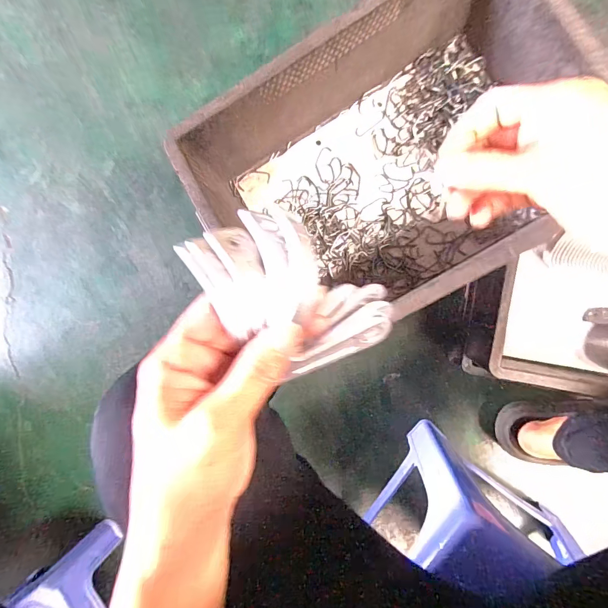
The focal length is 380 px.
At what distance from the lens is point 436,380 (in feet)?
2.15

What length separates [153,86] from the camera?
0.76 m

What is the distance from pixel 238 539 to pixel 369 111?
0.44 metres

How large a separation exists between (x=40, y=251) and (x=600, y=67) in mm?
916

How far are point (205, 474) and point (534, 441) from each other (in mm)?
582

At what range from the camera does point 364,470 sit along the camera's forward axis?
651 mm

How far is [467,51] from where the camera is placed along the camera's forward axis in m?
0.41

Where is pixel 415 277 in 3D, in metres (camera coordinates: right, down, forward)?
(0.121, -0.028, 0.412)

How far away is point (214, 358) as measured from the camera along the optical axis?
7.36 inches

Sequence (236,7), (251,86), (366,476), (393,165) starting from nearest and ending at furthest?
(251,86)
(393,165)
(366,476)
(236,7)

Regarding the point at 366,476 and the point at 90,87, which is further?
the point at 90,87

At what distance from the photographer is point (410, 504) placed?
627 millimetres

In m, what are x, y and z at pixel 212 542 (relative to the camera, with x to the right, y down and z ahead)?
(-0.045, 0.119, 0.189)

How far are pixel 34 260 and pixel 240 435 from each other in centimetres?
81.9

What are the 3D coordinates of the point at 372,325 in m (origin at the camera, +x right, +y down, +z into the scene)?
(0.037, 0.012, 0.206)

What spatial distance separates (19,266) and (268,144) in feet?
2.21

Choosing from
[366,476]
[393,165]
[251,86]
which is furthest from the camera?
[366,476]

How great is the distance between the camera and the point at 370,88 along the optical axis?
41.2 cm

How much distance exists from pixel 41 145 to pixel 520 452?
1.07 meters

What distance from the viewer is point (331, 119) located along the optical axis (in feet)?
1.40

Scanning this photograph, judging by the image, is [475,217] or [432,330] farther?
[432,330]

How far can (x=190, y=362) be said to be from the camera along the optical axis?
17.9cm

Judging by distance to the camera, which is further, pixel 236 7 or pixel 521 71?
pixel 236 7
